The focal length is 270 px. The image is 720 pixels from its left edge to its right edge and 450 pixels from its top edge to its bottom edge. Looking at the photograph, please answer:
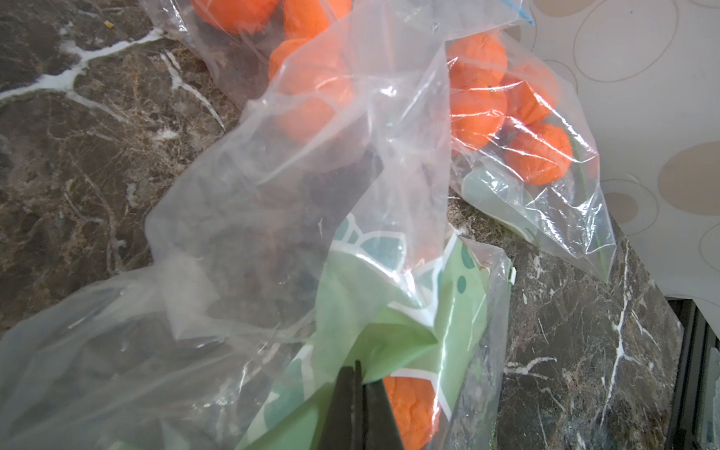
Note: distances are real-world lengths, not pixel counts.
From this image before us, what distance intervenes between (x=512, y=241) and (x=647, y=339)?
263 millimetres

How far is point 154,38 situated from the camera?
211 millimetres

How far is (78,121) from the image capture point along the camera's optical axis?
0.584 ft

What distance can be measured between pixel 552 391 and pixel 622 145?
0.381 m

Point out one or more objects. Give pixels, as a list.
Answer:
- zip-top bag (266,235)

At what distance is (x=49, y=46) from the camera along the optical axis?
182mm

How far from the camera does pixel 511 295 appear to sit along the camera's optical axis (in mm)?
298

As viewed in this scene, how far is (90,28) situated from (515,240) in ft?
1.394

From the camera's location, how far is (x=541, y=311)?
310 millimetres

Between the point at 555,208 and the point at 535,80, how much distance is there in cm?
12.9

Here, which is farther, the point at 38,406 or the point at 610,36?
the point at 610,36

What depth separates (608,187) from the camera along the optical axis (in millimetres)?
472

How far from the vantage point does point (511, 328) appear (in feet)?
0.936

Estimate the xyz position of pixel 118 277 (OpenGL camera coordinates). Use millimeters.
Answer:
(-147, -30, -166)

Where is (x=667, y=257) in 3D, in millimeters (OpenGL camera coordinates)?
(514, -50, -461)

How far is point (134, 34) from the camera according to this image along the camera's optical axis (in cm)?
20.6

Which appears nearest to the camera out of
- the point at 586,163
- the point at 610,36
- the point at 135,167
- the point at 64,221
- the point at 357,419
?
the point at 357,419

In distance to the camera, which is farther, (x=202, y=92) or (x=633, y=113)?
(x=633, y=113)
